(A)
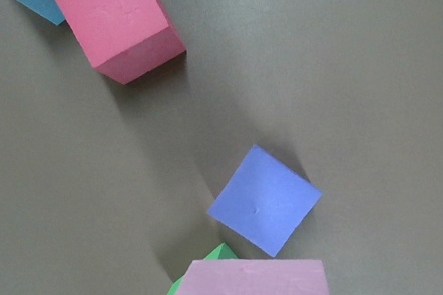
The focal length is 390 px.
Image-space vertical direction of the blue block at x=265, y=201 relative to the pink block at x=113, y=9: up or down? down
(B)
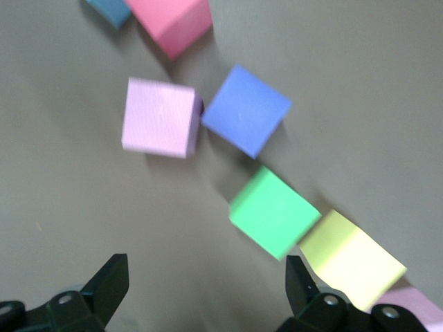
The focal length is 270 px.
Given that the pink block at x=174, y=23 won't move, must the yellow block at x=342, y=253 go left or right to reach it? left
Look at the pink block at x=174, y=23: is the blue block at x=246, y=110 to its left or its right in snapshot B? right
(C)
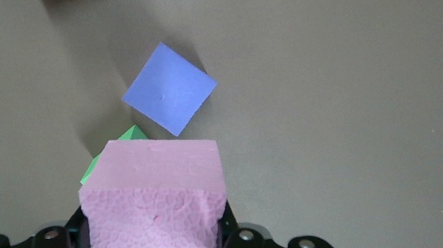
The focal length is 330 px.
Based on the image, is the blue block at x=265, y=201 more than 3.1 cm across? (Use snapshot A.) yes
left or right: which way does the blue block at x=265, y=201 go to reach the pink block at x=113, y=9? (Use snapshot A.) left
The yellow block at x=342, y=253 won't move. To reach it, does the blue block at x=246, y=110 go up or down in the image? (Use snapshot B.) down
